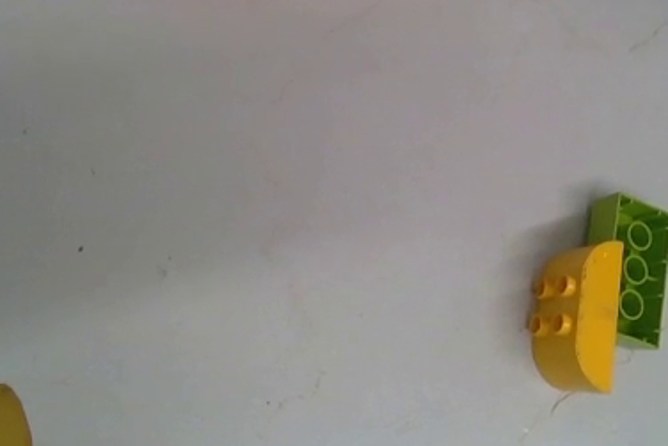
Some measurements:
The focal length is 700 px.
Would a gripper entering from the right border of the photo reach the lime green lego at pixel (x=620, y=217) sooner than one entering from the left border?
yes
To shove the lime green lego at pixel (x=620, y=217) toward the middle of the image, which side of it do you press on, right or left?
right
